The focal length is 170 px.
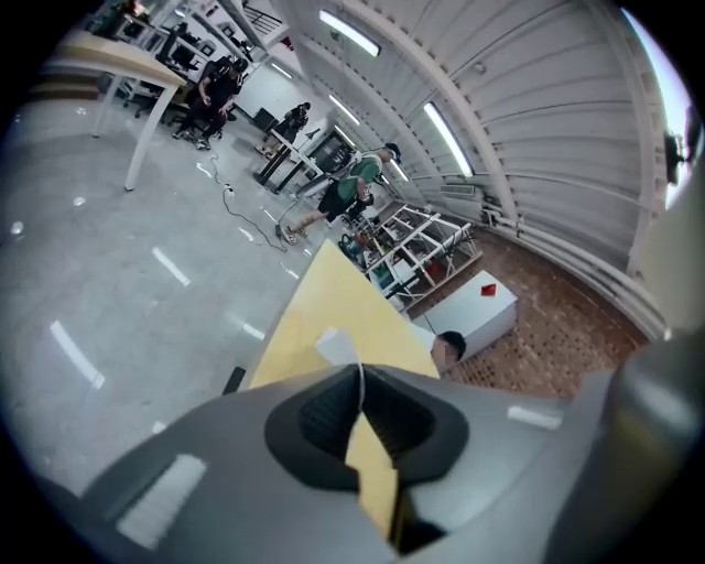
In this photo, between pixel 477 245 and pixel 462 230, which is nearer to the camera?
pixel 462 230

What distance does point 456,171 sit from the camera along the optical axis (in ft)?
9.05

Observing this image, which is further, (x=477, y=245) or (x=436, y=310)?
(x=477, y=245)

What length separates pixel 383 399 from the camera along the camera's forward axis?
8.3 cm

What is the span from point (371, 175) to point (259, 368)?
1963 millimetres

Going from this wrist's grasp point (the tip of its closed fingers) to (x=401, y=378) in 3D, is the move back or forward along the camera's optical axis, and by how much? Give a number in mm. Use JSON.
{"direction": "back", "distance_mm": 27}

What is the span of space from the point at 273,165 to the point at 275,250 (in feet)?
5.49

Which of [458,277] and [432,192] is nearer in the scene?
[458,277]

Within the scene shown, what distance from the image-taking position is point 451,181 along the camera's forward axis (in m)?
3.22

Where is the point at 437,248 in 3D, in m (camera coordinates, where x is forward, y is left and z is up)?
(2.331, -1.216, 0.498)

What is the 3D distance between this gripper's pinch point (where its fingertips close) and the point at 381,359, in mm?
212

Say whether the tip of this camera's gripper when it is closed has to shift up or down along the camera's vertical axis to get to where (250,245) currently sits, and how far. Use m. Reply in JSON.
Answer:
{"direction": "up", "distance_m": 0.369}

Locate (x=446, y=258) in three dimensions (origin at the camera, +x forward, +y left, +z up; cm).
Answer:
(252.7, -147.5, 38.1)

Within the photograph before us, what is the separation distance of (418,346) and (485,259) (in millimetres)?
2689

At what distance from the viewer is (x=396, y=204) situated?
5.18 metres

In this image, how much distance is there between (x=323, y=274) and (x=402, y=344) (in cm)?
30.0

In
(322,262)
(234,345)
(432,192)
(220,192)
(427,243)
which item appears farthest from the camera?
(432,192)

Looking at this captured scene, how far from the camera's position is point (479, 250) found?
99.83 inches

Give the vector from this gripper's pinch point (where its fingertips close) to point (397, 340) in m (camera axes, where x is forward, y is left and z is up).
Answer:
(0.315, -0.100, -0.107)

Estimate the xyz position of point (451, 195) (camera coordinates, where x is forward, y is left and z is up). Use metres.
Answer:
(3.121, -2.062, 1.889)

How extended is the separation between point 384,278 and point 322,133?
4.85 metres

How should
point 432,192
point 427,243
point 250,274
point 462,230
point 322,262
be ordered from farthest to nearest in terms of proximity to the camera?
point 432,192 > point 427,243 > point 462,230 > point 250,274 > point 322,262

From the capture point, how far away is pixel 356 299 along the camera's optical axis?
0.38 m

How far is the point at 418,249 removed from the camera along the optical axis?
338.3 centimetres

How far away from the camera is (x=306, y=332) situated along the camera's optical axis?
0.19 meters

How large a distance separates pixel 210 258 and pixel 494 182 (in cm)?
343.0

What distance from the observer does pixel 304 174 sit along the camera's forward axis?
3.83m
